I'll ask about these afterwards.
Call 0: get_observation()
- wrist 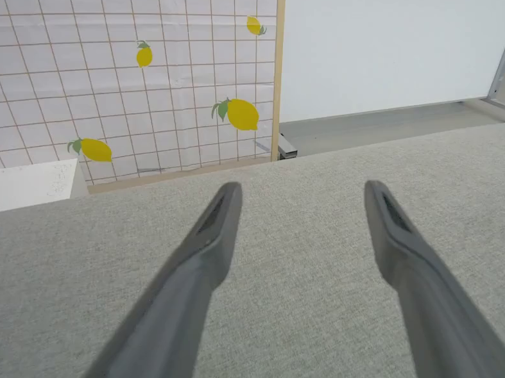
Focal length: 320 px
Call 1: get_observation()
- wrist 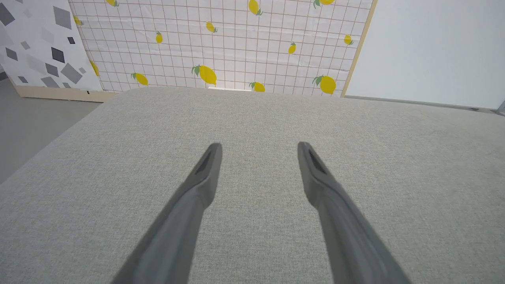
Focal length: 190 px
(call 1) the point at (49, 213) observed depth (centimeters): 19.2
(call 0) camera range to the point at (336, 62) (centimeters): 84.1
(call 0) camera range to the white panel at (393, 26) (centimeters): 83.9
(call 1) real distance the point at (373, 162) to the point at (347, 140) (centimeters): 5.1
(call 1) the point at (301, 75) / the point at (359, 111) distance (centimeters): 53.7
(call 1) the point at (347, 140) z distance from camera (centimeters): 29.7
